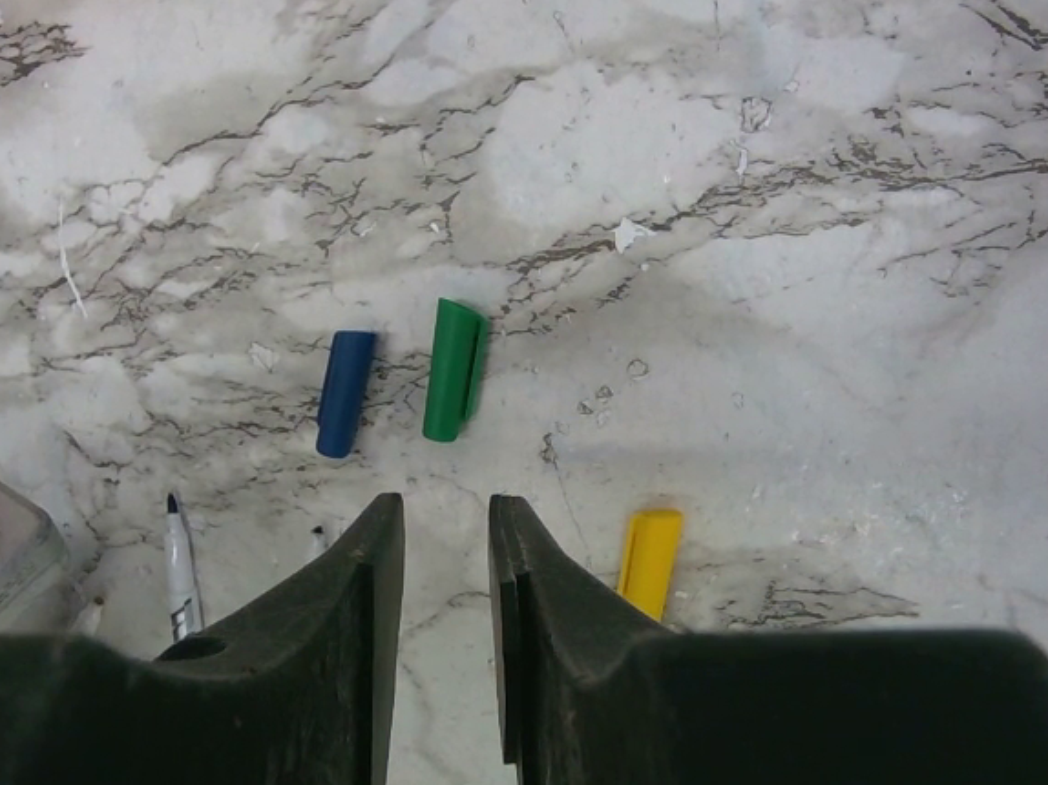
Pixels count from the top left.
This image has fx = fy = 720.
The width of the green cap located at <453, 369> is fifteen millimetres.
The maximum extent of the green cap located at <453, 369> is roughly forty-one millimetres.
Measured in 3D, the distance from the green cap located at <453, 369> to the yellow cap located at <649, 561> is seventy-eight millimetres.
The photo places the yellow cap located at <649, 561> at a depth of two hundred four millimetres.
